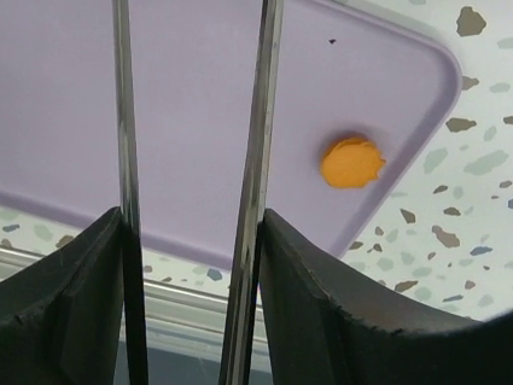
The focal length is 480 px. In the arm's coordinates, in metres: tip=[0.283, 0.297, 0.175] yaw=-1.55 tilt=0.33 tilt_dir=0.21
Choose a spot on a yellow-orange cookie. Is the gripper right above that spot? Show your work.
Yellow-orange cookie: pixel (351, 163)
Spot straight below the gripper: (212, 50)
Offset right in the image ≈ 0.093 m
Offset up in the image ≈ -0.070 m
Image right, in the arm's axes = (cos(yaw), sin(yaw)) = (cos(-1.55), sin(-1.55)) = (0.021, -1.000)
Image up, in the arm's axes = (-sin(yaw), cos(yaw)) = (1.000, 0.021)
Move = offset right · image right + offset up · image up = 0.093 · (0.021, -1.000) + (-0.070) · (1.000, 0.021) = (-0.068, -0.094) m
New position = tip + move = (0.283, 0.297) + (-0.068, -0.094) = (0.215, 0.203) m
Distance to move = √((-0.068)² + (-0.094)²) = 0.116 m
Lined up (within 0.02 m)? 0.116 ≥ 0.02, so no
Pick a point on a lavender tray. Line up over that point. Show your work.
Lavender tray: pixel (27, 73)
Spot straight below the gripper: (212, 50)
Offset right in the image ≈ -0.119 m
Offset up in the image ≈ -0.019 m
Image right, in the arm's axes = (cos(yaw), sin(yaw)) = (cos(-1.55), sin(-1.55)) = (0.021, -1.000)
Image up, in the arm's axes = (-sin(yaw), cos(yaw)) = (1.000, 0.021)
Move = offset right · image right + offset up · image up = -0.119 · (0.021, -1.000) + (-0.019) · (1.000, 0.021) = (-0.021, 0.119) m
New position = tip + move = (0.283, 0.297) + (-0.021, 0.119) = (0.262, 0.416) m
Distance to move = √((-0.021)² + 0.119²) = 0.121 m
Lined up to begin with (within 0.02 m)? 0.121 ≥ 0.02, so no
